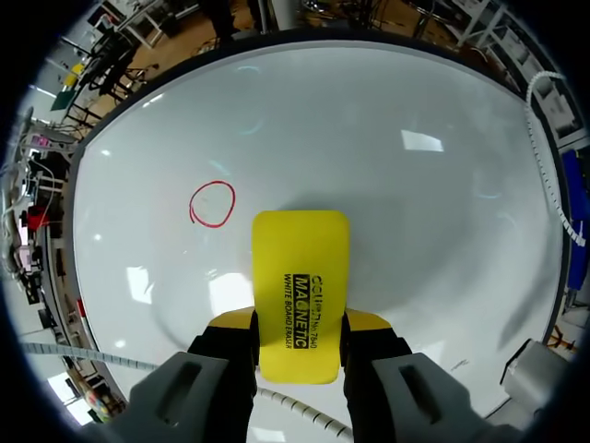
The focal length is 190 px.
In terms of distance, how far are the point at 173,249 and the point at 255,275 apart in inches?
3.73

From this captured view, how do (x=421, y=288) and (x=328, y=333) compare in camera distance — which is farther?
(x=421, y=288)

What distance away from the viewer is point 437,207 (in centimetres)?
11.2

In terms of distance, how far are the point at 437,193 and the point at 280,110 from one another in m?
0.130

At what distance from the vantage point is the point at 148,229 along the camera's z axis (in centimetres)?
13.9

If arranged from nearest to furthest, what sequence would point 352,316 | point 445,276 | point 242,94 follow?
point 352,316 < point 445,276 < point 242,94

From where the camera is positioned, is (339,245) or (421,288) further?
(421,288)

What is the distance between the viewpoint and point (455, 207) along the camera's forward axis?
0.361 feet

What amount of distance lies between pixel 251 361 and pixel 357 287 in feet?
0.263

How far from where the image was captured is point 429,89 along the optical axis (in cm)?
11.3

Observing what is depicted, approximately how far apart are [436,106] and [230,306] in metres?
0.233

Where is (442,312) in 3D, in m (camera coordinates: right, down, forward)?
(0.109, 0.066, 0.109)

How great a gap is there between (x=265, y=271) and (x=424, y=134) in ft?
0.479

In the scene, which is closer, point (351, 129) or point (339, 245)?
point (339, 245)

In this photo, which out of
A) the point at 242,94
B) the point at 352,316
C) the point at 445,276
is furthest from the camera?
the point at 242,94

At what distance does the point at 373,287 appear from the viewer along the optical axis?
116mm

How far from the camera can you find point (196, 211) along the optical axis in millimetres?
132

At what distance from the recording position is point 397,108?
0.116 meters

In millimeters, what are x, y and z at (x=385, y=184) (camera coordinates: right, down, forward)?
(57, -27, 117)

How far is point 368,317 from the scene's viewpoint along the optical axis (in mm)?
83

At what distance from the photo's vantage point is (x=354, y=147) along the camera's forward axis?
0.394 feet

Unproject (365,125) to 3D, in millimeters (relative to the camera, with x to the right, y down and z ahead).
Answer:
(47, -72, 119)

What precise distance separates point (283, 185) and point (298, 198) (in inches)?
0.53
